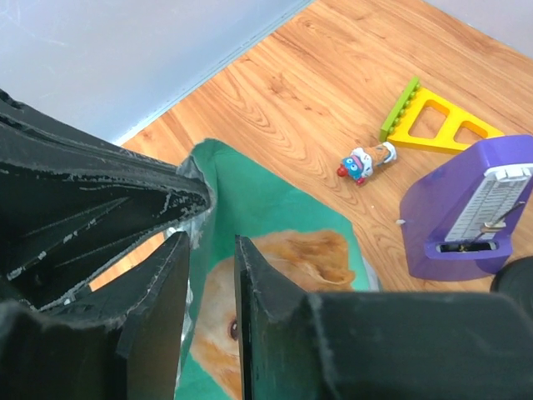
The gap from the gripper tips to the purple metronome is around 26.7 cm.
